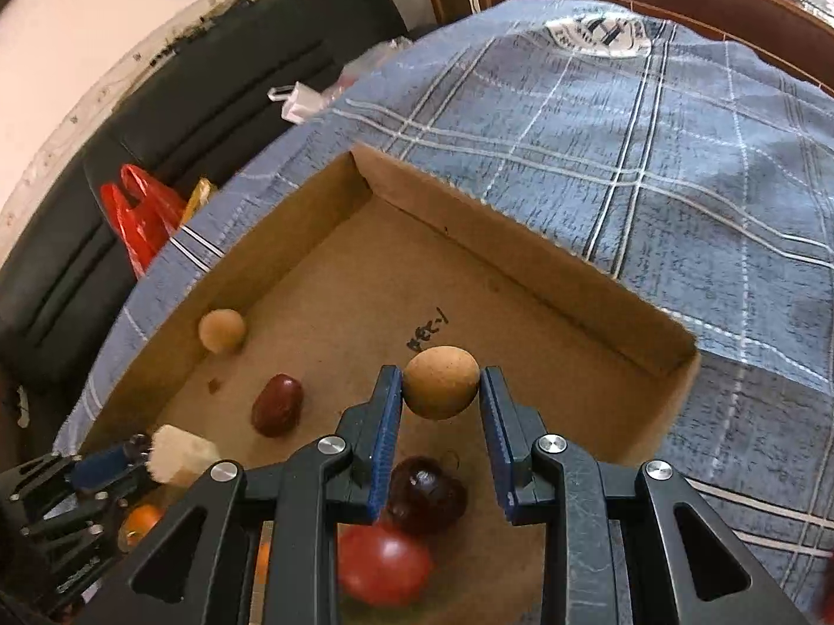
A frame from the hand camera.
the tan round fruit span across: 25 millimetres
the tan round fruit z-depth: 111 millimetres
